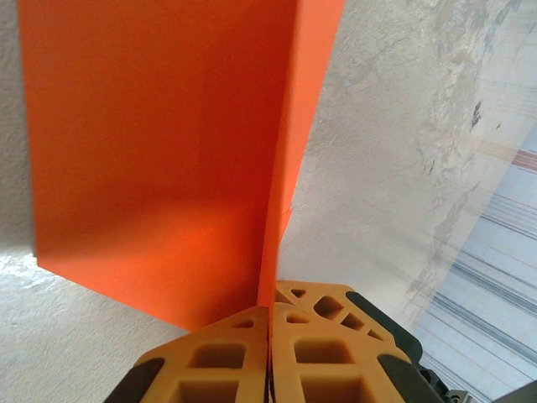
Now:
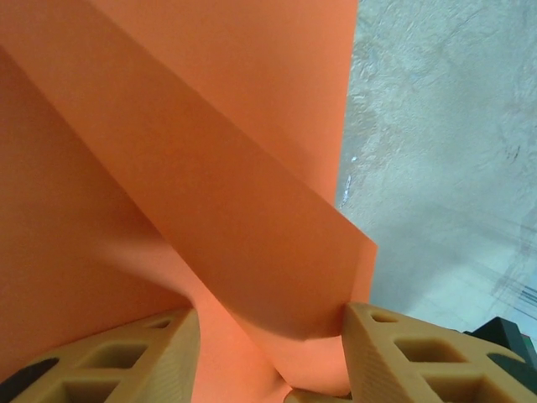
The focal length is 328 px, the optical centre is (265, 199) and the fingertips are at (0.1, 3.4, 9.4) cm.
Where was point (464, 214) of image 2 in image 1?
[385, 212]
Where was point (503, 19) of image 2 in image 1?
[422, 50]
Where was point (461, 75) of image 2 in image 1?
[386, 89]
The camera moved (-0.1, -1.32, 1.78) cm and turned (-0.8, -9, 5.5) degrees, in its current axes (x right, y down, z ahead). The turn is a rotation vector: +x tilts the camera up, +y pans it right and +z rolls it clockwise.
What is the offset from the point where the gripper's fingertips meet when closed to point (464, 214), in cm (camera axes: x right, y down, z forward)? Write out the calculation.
Match in image 1: (385, 212)
Lens distortion: small
Without the rotation = (385, 212) rotated by (0.8, 9, -5.5) degrees = (448, 193)
Disparity in y = 193 - 214 = -21 px
Pixels from centre = 193 - 199 = -6 px
Depth = (focal length * move down - pixels from centre * move ahead) / disparity = (328 * (-1.32) - (-6) * 1.78) / (-21) = (-432.96 - (-10.68)) / (-21) = -422.28 / (-21) = 20.1 cm
Right of the camera ≈ 12.4 cm
Down from the camera ≈ 0.9 cm
From the fingertips = (right, down, depth) - fingertips = (12.4, 0.9, 20.1) - (0.1, 3.4, 9.4) = (12.3, -2.5, 10.7) cm
Between the fingers? no
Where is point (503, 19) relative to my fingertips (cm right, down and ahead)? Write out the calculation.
Match in image 1: (422, 50)
Lens distortion: small
Without the rotation = (422, 50) rotated by (0.8, 9, -5.5) degrees = (475, 12)
Disparity in x = 475 - 503 = -28 px
Pixels from centre = 475 - 265 = 210 px
Depth = (focal length * move right - pixels from centre * move ahead) / disparity = (328 * (-0.1) - 210 * 1.78) / (-28) = (-32.8 - 373.8) / (-28) = -406.6 / (-28) = 14.5 cm
Right of the camera ≈ 10.7 cm
Down from the camera ≈ -8.0 cm
From the fingertips = (right, down, depth) - fingertips = (10.7, -8.0, 14.5) - (0.1, 3.4, 9.4) = (10.6, -11.4, 5.1) cm
Between the fingers? no
